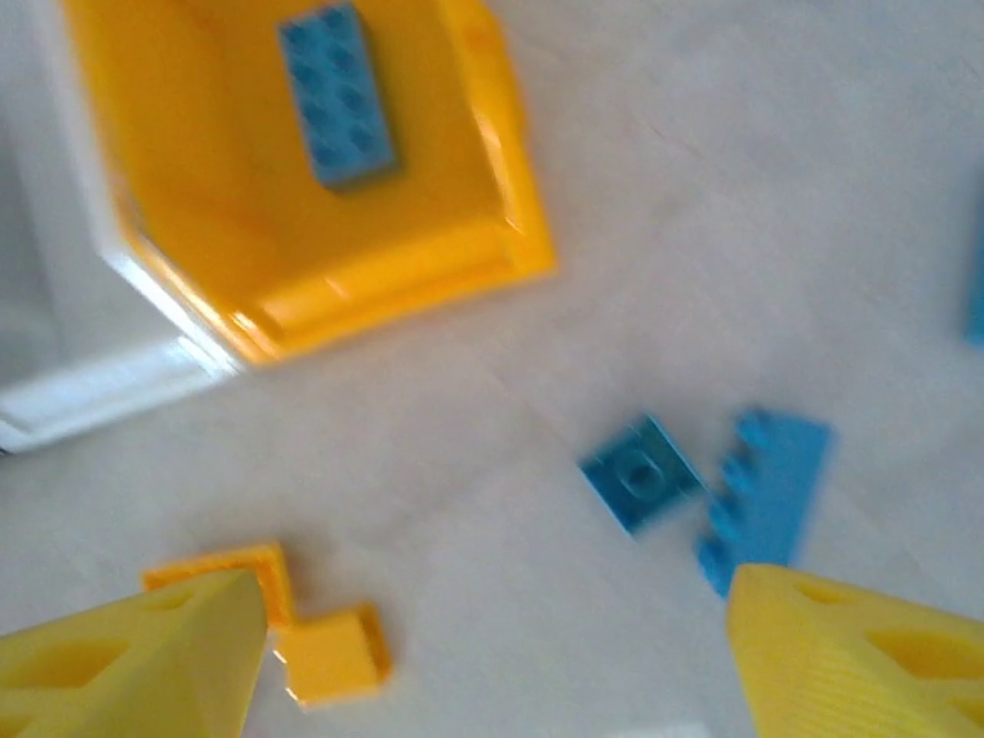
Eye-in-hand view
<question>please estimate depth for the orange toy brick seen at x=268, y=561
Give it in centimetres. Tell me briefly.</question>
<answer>It's 23.5 cm away.</answer>
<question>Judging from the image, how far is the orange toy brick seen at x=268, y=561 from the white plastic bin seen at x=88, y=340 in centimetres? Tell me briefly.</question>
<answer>I'd say 13.6 cm.</answer>
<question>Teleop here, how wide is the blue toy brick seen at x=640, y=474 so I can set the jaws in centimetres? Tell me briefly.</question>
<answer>Best guess: 3.0 cm.</answer>
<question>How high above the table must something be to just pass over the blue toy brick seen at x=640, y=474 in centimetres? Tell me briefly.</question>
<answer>Its top is 2.3 cm up.</answer>
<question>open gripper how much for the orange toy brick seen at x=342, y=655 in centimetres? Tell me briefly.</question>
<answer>Probably around 4.1 cm.</answer>
